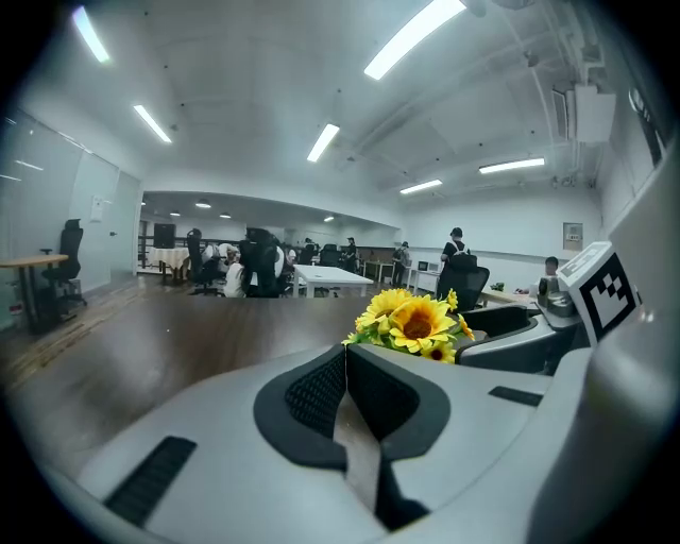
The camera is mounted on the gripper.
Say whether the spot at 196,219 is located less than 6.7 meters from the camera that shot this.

yes

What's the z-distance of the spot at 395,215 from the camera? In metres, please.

around 5.20 meters

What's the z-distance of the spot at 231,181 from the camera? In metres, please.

around 2.99 meters

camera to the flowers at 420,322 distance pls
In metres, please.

around 0.19 meters

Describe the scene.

A wide fisheye view shows a bright office-like room with white walls, strip lights, tables and black chairs, and several people in the background. In front, a grey and black gripper sits over a dark wooden surface, with yellow artificial-looking blooms just beyond it. A white block with a black-and-white square marker is on the right.

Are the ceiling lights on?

Yes, the ceiling lights are on.

